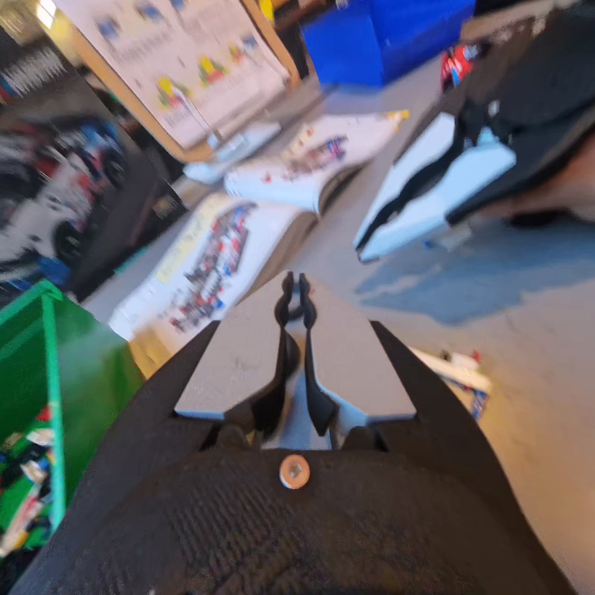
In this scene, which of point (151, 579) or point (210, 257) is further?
point (210, 257)

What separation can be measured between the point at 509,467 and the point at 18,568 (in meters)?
0.339

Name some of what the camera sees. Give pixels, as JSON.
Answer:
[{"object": "green plastic bin", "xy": [48, 370]}]

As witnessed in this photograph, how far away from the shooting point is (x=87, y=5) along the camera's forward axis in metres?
0.363

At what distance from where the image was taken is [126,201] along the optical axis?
454mm

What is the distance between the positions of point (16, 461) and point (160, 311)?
0.193 metres

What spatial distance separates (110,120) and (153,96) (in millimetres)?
78

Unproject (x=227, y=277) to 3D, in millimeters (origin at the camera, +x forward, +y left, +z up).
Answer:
(289, 81, 23)

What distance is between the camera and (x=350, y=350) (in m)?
0.083

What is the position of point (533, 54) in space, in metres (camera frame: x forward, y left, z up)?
(0.132, -0.125, 0.129)

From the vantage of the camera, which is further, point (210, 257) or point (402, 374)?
point (210, 257)

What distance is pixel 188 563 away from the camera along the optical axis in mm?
39

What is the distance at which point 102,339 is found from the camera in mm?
254

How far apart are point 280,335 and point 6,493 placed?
0.355 meters

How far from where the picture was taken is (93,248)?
454mm

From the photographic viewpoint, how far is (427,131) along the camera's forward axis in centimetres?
17.2

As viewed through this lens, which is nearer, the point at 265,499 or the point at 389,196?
the point at 265,499

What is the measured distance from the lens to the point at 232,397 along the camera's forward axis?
68mm
